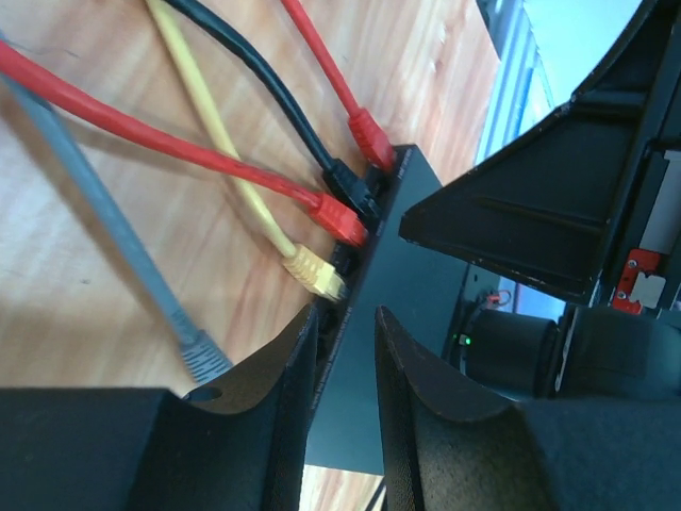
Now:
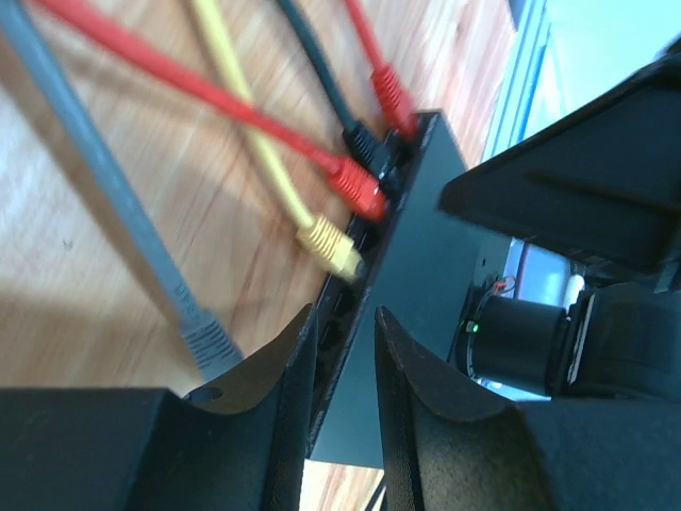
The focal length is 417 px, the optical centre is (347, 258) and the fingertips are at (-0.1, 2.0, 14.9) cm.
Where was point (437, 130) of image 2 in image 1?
[413, 160]
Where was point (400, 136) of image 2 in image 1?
[379, 169]
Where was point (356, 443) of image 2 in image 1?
[352, 449]
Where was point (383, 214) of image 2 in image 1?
[363, 240]
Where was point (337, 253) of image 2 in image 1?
[320, 278]
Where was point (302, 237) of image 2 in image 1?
[286, 266]
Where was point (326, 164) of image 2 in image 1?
[305, 201]
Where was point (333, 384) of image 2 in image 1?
[318, 395]
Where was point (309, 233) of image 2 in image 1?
[291, 262]
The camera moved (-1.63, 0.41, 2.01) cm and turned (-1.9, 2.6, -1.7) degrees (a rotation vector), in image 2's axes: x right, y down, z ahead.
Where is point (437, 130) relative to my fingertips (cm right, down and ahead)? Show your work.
Match in image 1: (413, 160)
Lens distortion: small
Without the rotation = (413, 160) rotated by (1.9, -2.6, 1.7) degrees = (397, 148)
Disparity in x = 397 - 437 = -40 px
Pixels from centre = 397 - 347 = 50 px
Depth = (focal length * move right - pixels from centre * move ahead) / disparity = (417 * (-1.63) - 50 * 2.01) / (-40) = (-679.71 - 100.5) / (-40) = -780.21 / (-40) = 19.5 cm
Right of the camera = (x - centre x) * depth / focal length = (437 - 347) * 19.5 / 417 = 4.2 cm
Down from the camera = (y - centre y) * depth / focal length = (130 - 258) * 19.5 / 417 = -6.0 cm
From the fingertips = (right, down, depth) - fingertips = (4.2, -6.0, 19.5) - (-0.1, 2.0, 14.9) = (4.3, -8.0, 4.6) cm
Would the fingertips close on that exact spot? no
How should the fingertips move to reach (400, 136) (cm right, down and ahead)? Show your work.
Match in image 1: (379, 169)
Lens distortion: small
Without the rotation = (379, 169) rotated by (1.9, -2.6, 1.7) degrees = (363, 155)
Disparity in x = 363 - 400 = -37 px
Pixels from centre = 363 - 347 = 16 px
Depth = (focal length * move right - pixels from centre * move ahead) / disparity = (417 * (-1.63) - 16 * 2.01) / (-37) = (-679.71 - 32.16) / (-37) = -711.87 / (-37) = 19.2 cm
Right of the camera = (x - centre x) * depth / focal length = (400 - 347) * 19.2 / 417 = 2.4 cm
Down from the camera = (y - centre y) * depth / focal length = (136 - 258) * 19.2 / 417 = -5.6 cm
From the fingertips = (right, down, depth) - fingertips = (2.4, -5.6, 19.2) - (-0.1, 2.0, 14.9) = (2.5, -7.6, 4.3) cm
Would the fingertips close on that exact spot? no
